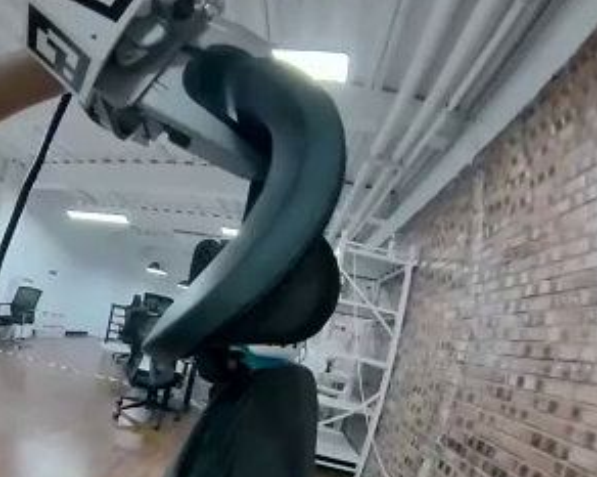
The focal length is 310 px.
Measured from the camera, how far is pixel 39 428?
1354mm

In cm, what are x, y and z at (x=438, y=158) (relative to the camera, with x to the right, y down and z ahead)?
(110.9, -65.3, 260.2)

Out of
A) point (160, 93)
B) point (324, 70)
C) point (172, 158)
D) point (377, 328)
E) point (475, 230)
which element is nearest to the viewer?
point (160, 93)

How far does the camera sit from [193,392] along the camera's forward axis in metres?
3.262

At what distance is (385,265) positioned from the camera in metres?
2.911

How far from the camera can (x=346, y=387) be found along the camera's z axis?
10.074 ft

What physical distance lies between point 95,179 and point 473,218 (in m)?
4.460

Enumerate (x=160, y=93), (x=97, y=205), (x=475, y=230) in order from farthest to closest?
(x=97, y=205)
(x=475, y=230)
(x=160, y=93)

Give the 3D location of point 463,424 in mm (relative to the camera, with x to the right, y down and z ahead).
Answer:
(856, 811, 1325)

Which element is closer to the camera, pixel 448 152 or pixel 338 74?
pixel 338 74

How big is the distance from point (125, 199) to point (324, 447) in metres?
4.357

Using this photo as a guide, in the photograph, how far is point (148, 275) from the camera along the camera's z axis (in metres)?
4.380

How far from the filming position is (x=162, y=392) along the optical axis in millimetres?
2815

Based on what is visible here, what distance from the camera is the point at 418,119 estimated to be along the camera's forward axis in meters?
2.102

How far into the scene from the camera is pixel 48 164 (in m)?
3.976

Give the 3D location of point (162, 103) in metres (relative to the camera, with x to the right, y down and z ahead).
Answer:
(-0.080, -0.091, 0.188)

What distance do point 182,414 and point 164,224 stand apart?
2907 mm

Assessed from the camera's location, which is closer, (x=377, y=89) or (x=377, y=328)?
(x=377, y=89)

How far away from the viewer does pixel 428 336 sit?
2.047 meters

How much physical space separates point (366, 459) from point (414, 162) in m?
2.544

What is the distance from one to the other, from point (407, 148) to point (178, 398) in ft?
11.125

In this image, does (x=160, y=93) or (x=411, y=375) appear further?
(x=411, y=375)

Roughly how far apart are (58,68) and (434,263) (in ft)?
7.938
